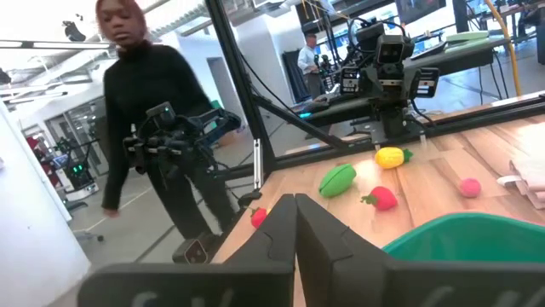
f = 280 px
Query: Suppose the pink ball leans over sideways onto the red toy strawberry at <381, 199>. Which side of the pink ball should be propped, left or right, camera's view?
Result: Left
Query: If the arms must not cross, with one working from the image's left and the other from its right, which object goes to the left arm, the red toy strawberry at <381, 199> or the pink ball?
Result: The red toy strawberry
